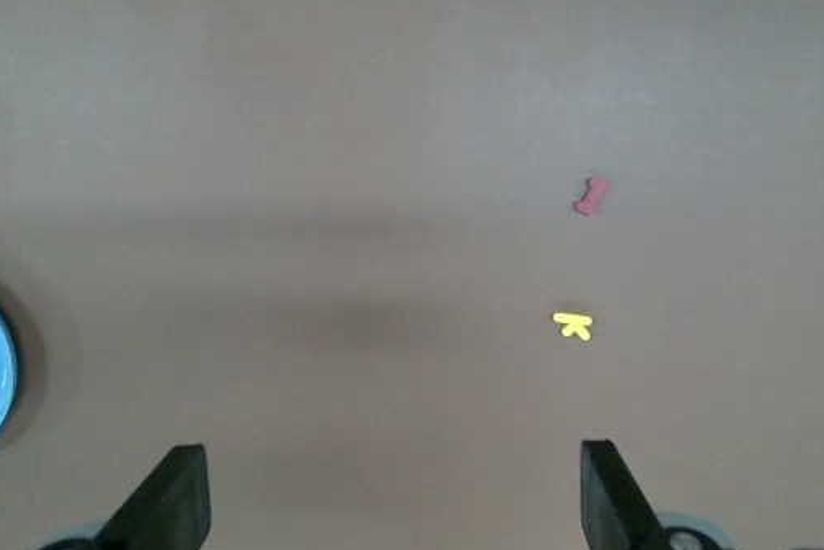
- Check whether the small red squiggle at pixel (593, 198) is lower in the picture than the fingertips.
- No.
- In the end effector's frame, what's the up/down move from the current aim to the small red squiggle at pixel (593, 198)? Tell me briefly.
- Roughly 3.4 centimeters up.
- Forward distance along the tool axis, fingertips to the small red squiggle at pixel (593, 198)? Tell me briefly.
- 40.0 centimeters along the approach axis.
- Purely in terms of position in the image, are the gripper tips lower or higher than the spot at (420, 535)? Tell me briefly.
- The gripper tips are higher in the image.
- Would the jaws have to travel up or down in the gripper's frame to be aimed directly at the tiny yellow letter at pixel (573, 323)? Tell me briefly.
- It's down.
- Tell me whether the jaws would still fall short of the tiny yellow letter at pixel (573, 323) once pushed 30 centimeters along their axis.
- Yes.
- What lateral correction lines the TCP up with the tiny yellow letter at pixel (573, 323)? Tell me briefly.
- 13.6 centimeters to the right or so.
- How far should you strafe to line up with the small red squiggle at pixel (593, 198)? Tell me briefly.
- Estimate: 15.1 centimeters to the right.
